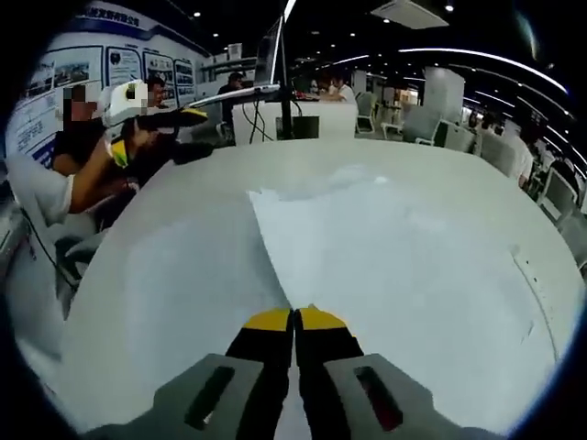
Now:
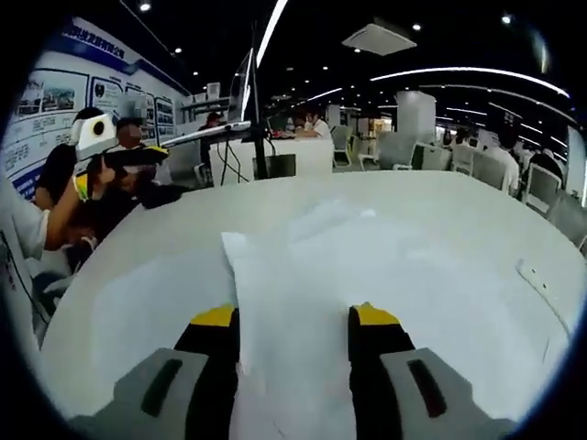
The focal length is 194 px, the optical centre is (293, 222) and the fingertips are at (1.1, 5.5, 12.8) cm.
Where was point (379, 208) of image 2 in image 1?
[393, 176]
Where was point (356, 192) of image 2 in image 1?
[374, 160]
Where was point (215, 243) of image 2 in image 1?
[242, 198]
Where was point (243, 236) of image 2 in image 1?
[269, 192]
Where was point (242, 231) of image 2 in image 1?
[268, 187]
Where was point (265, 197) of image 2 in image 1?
[290, 157]
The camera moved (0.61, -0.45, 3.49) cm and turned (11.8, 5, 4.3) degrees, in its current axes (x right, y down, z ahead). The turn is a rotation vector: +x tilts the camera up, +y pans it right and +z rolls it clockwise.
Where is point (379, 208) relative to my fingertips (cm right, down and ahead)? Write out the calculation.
Match in image 1: (393, 176)
Lens distortion: too large to triangulate
Depth by eye ≈ 27.7 cm
Right of the camera ≈ 13.2 cm
Down from the camera ≈ -2.2 cm
Offset = (right, down, depth) - fingertips = (13.2, -2.2, 27.7) - (1.1, 5.5, 12.8) = (12.1, -7.7, 14.9) cm
Would the fingertips close on that exact spot? no
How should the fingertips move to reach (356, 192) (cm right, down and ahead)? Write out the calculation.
Match in image 1: (374, 160)
Lens distortion: small
With the camera's turn undone = (374, 160) rotated by (-11.8, -5, -4.3) degrees = (349, 198)
Shift in x = 349 - 356 = -7 px, too small to triangulate
Depth by eye ≈ 34.5 cm
Right of the camera ≈ 11.7 cm
Down from the camera ≈ -5.6 cm
Offset = (right, down, depth) - fingertips = (11.7, -5.6, 34.5) - (1.1, 5.5, 12.8) = (10.6, -11.1, 21.7) cm
Would the fingertips close on that exact spot? no
